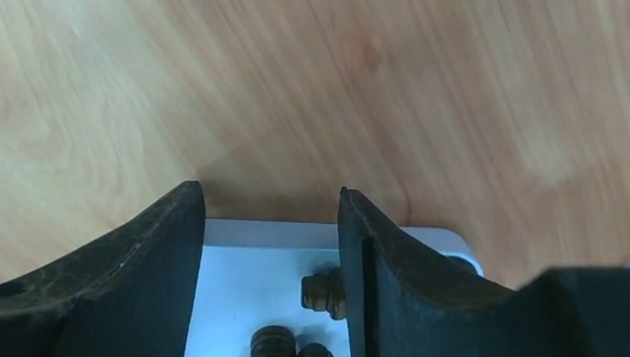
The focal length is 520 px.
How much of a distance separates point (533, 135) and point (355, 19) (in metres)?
0.066

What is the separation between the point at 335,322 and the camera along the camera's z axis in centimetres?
17.2

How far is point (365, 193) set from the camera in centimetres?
15.9

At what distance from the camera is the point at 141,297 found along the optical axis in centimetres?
8.6

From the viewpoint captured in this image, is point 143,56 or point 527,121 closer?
point 143,56

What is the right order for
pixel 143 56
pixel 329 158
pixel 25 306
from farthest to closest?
pixel 329 158 → pixel 143 56 → pixel 25 306

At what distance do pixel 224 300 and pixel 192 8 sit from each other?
0.088m

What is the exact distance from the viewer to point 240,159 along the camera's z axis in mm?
148

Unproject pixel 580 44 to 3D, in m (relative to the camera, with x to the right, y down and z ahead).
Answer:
(0.073, -0.037, 0.142)

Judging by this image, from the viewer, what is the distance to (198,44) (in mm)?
130

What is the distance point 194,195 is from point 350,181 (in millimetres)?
47

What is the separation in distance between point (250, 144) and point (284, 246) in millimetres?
32

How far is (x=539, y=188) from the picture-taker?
0.541 feet

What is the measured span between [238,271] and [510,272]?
93 millimetres

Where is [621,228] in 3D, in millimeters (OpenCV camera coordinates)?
(101, 16, 177)

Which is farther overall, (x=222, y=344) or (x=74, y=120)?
(x=222, y=344)

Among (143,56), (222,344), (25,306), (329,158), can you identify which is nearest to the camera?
(25,306)

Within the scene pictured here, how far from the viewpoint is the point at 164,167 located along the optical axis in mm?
147

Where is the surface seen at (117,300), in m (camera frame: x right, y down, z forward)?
(-0.029, 0.018, 0.075)

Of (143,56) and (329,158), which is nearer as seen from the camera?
(143,56)

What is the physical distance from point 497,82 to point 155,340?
11.0 cm

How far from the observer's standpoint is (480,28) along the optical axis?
13.6 cm

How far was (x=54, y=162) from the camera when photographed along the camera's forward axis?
5.58 inches
